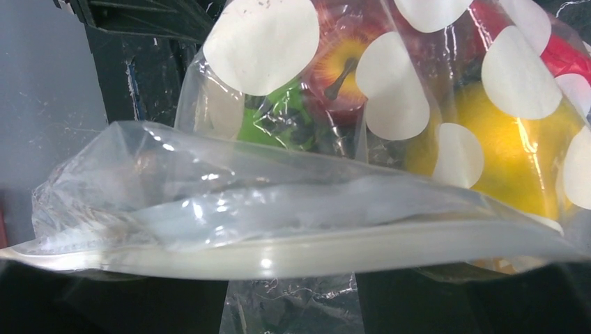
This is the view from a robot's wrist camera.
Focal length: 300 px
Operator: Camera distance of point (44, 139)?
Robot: It's about 423 mm away.
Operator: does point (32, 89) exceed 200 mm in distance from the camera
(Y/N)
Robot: Y
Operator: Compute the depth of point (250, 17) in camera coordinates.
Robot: The camera is 140 mm from point (250, 17).
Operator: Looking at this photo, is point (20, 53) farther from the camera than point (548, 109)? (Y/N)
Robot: Y
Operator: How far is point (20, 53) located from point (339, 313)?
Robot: roughly 556 mm
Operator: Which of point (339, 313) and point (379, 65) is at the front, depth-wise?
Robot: Pretty sure it's point (379, 65).
